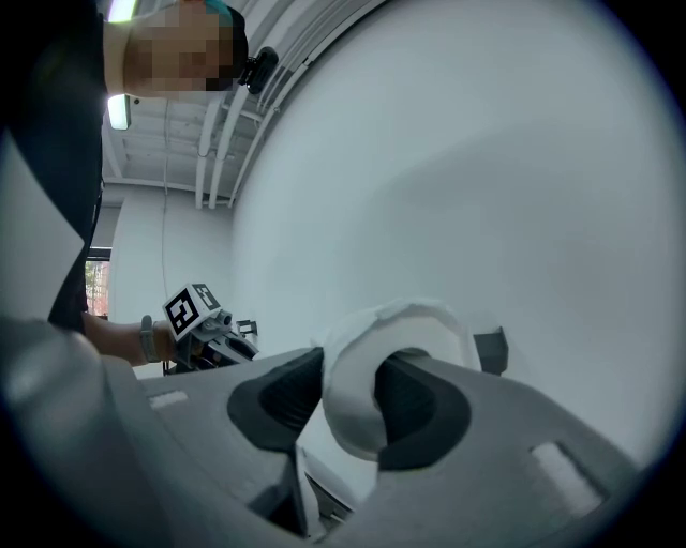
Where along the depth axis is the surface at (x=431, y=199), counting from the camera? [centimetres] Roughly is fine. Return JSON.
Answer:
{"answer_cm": 26}
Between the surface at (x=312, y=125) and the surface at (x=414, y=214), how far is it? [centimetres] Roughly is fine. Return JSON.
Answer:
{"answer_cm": 66}
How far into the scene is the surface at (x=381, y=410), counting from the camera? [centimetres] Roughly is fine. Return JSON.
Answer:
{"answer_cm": 9}
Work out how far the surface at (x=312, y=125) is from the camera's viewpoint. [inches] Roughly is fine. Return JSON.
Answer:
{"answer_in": 22}
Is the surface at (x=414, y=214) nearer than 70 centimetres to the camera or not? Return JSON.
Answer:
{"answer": true}
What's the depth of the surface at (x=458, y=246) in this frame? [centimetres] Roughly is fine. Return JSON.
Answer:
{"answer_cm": 23}
